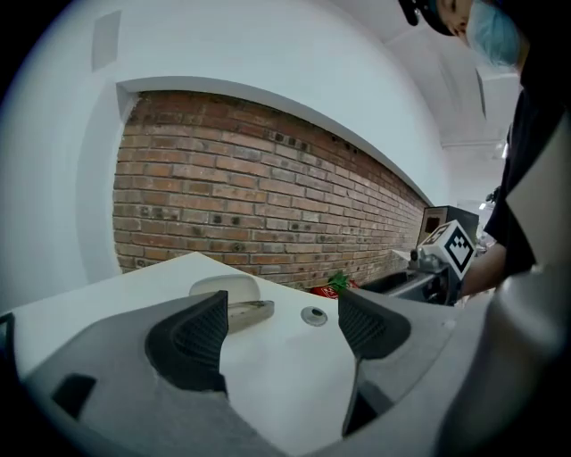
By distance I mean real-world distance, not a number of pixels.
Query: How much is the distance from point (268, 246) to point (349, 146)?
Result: 788 millimetres.
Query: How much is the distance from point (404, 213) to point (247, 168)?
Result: 1625 millimetres.
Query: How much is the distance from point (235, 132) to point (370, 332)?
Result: 697 millimetres.
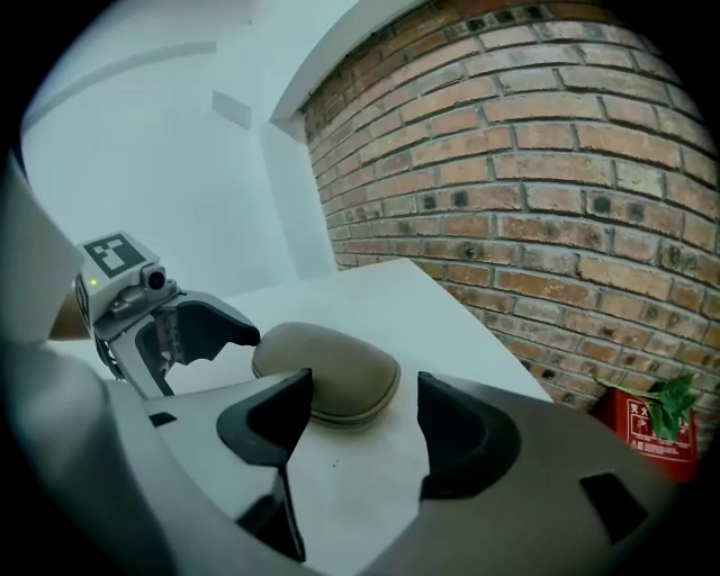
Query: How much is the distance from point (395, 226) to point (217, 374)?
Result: 533 millimetres.
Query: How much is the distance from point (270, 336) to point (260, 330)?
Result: 177 millimetres.
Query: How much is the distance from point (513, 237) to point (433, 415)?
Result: 381 millimetres.
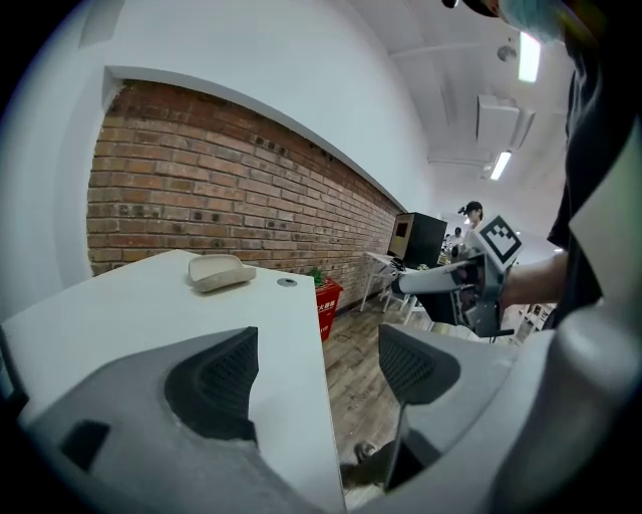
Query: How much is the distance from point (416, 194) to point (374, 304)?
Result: 1957 millimetres.
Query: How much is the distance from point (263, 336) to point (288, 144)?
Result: 928 millimetres.
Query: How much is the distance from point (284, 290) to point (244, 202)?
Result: 520 millimetres.
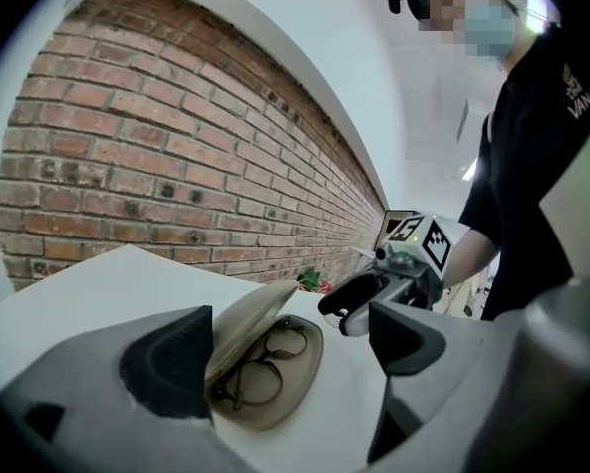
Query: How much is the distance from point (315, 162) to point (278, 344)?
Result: 757 millimetres.
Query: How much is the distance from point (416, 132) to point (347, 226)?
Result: 2955 millimetres.
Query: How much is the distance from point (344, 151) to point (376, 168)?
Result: 348 millimetres.
